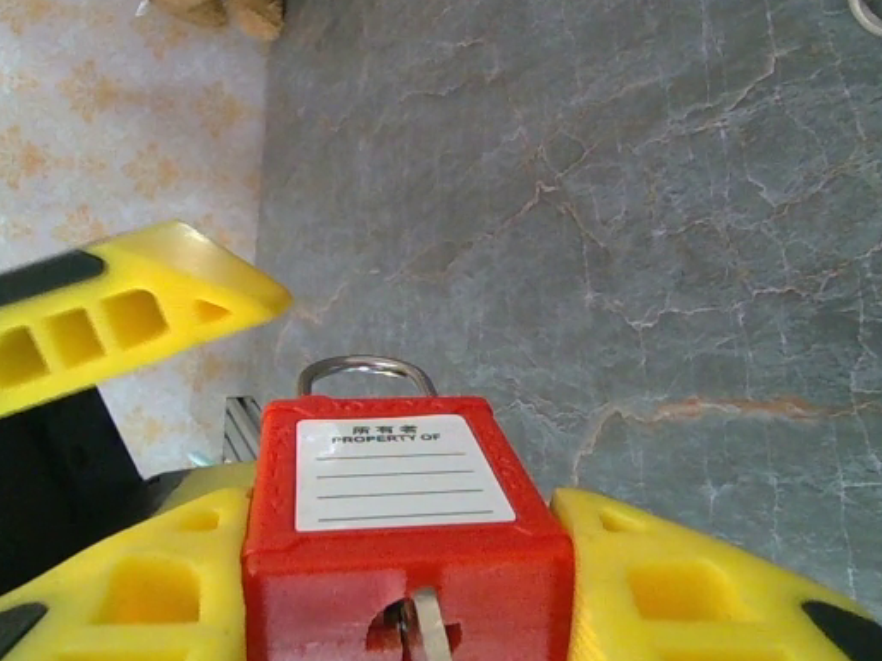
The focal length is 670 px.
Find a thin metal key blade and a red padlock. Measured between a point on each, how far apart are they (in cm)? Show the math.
Thin metal key blade: pixel (437, 651), depth ≈ 6.8 cm
Red padlock: pixel (403, 514), depth ≈ 7.9 cm
Difference across the image ≈ 1.1 cm
Depth difference = 7.9 - 6.8 = 1.1 cm
Total distance = √(difference across the image² + depth difference²) = √(1.1² + 1.1²) = 1.6 cm
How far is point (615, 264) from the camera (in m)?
0.24
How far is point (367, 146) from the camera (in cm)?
43.3
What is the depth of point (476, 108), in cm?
31.9
